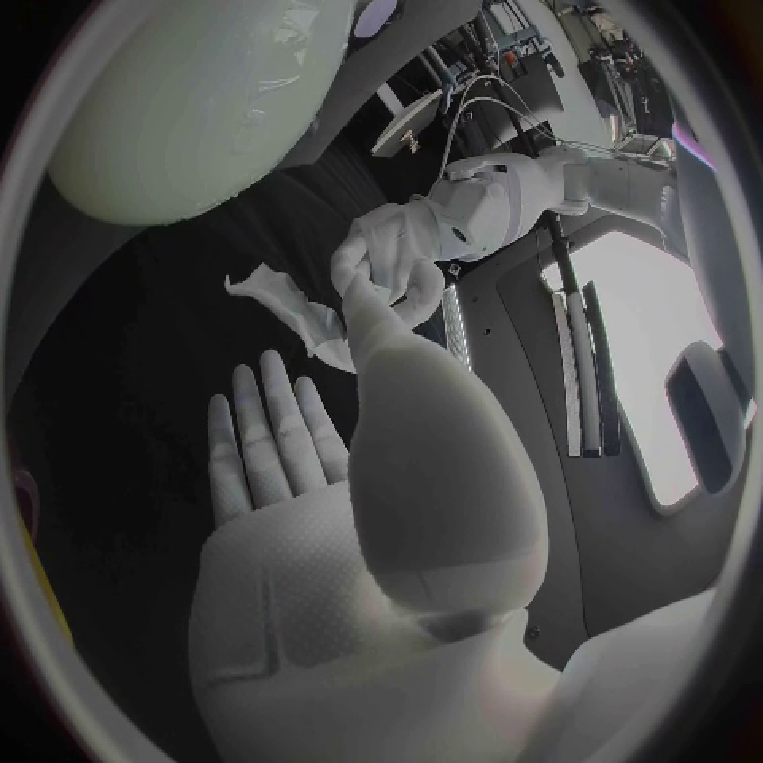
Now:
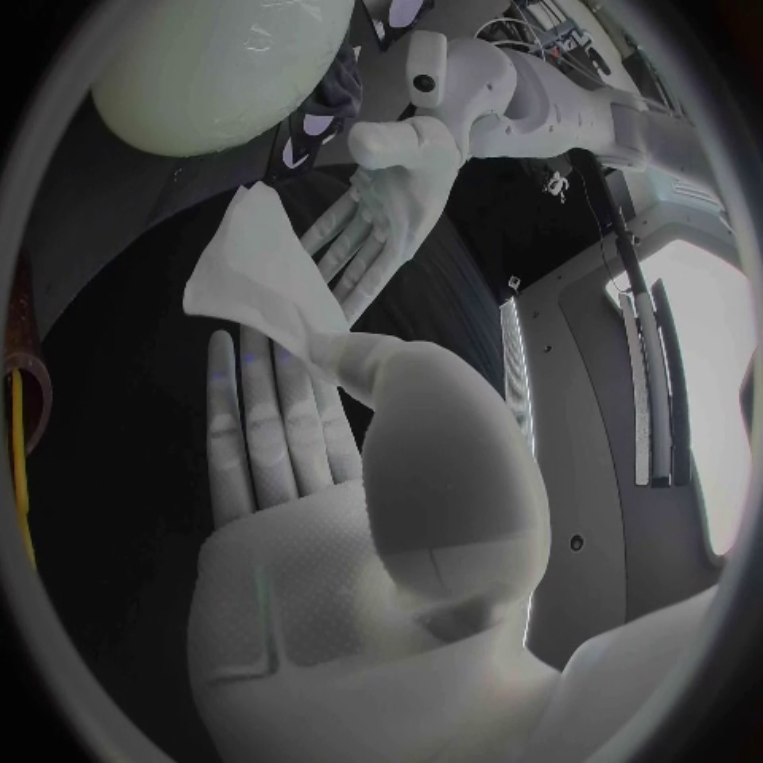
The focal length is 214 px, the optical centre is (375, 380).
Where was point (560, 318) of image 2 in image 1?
[498, 303]
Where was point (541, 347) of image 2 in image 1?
[481, 330]
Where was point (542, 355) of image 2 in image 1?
[482, 337]
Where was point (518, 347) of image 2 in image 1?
[460, 331]
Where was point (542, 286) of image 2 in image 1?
[481, 273]
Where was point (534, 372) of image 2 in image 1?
[475, 354]
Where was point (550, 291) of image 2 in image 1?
[489, 277]
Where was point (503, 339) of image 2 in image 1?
[444, 323]
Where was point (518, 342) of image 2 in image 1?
[460, 327]
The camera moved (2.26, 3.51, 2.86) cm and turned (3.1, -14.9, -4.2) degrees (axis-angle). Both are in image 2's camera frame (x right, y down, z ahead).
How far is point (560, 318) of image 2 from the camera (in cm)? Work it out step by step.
Same point in image 1: (498, 303)
Lens distortion: too large to triangulate
Depth ≈ 153.8 cm
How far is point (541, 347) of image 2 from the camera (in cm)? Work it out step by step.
Same point in image 1: (481, 330)
Lens distortion: too large to triangulate
Depth ≈ 159.7 cm
